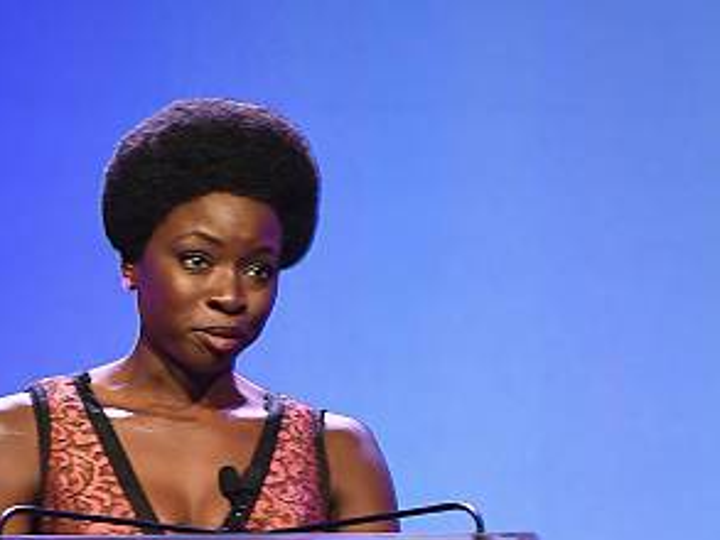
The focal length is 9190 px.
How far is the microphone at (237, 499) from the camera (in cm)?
1203.1
